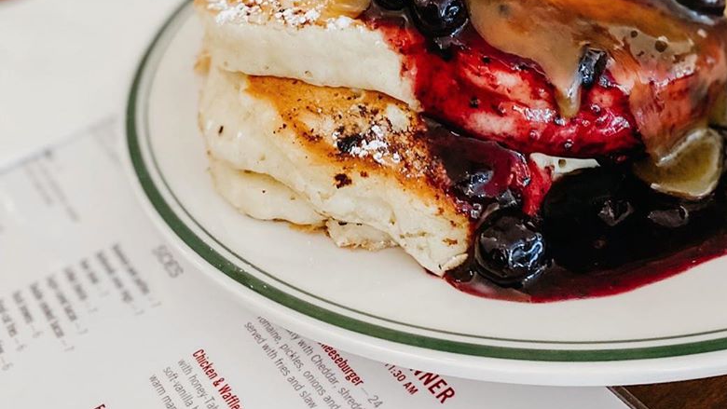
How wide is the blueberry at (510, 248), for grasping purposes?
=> Close to 1.5 centimeters.
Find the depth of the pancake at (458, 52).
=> 32.9 centimeters from the camera.
